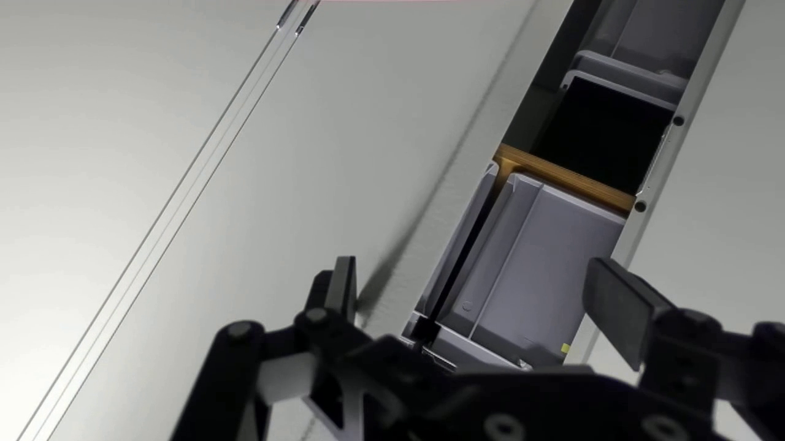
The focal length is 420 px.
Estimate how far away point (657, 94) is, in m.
0.684
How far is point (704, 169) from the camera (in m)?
0.599
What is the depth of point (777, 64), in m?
0.615
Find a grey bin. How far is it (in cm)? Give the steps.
Position in the image: (513, 305)
Opposite edges: (493, 352), (569, 194)
Apparent size = √((569 - 493)² + (352 - 194)²) = 175 px
Real size ≈ 26.8 cm
Depth = focal length × real size / apparent size = 420 × 26.8 / 175 = 64.3 cm
